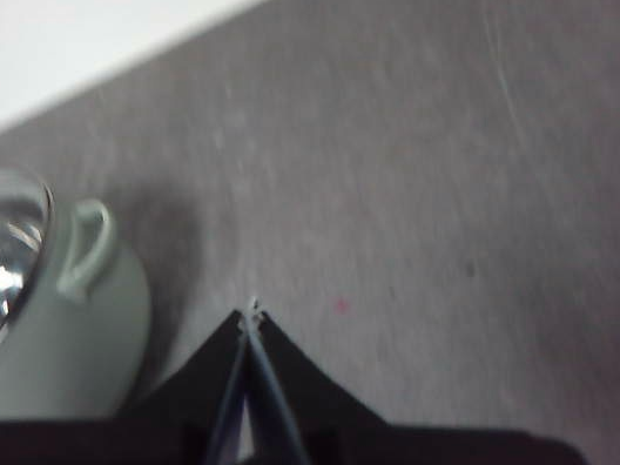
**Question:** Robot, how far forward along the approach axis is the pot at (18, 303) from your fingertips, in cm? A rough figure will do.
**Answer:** around 16 cm

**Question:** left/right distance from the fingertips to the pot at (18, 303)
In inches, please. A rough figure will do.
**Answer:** 6 in left

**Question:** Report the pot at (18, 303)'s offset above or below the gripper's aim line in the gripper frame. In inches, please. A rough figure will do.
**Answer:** 4 in down

